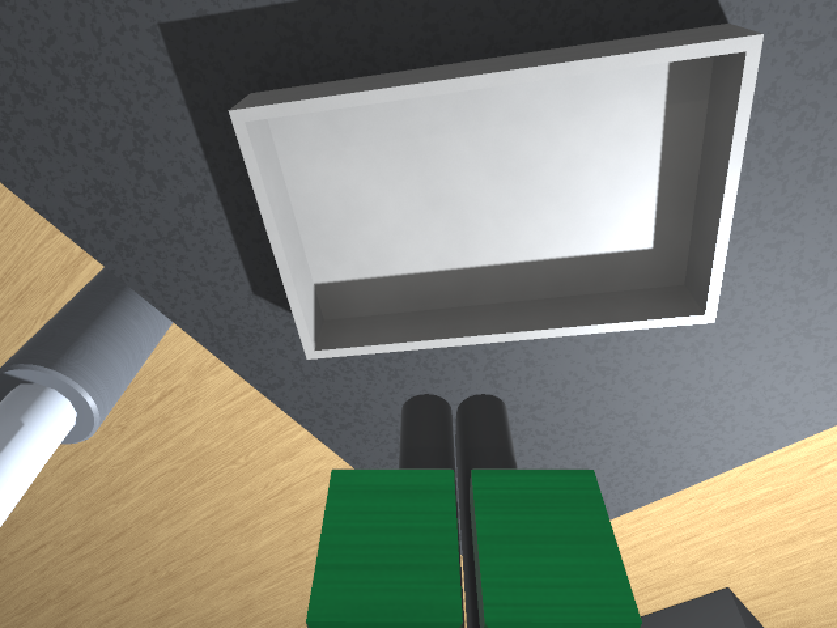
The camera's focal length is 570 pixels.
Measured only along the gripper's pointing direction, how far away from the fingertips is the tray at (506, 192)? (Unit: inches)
10 inches
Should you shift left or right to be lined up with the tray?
Right
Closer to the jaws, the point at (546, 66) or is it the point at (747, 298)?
The point at (546, 66)
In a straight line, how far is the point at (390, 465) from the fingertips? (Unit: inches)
16 inches
